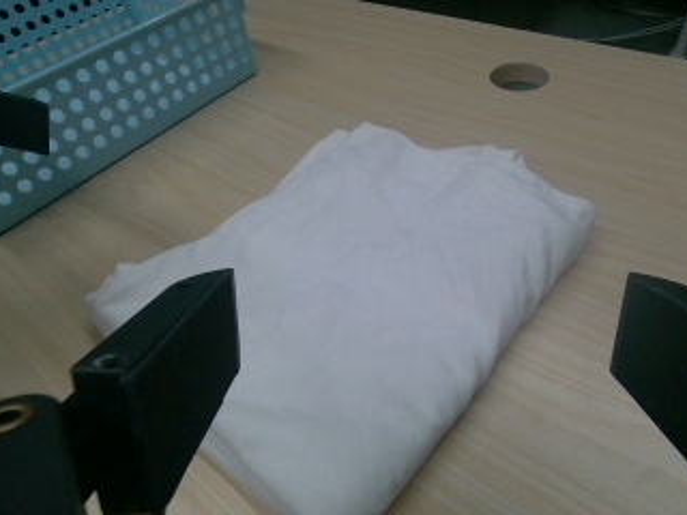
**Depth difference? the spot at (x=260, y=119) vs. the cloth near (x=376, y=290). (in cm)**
16.4 centimeters.

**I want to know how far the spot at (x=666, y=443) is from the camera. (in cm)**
18.5 centimeters.

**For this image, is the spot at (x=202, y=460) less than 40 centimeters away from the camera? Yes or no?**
Yes.

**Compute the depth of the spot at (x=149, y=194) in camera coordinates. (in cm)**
35.7 centimeters.

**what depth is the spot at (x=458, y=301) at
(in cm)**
22.4 centimeters.

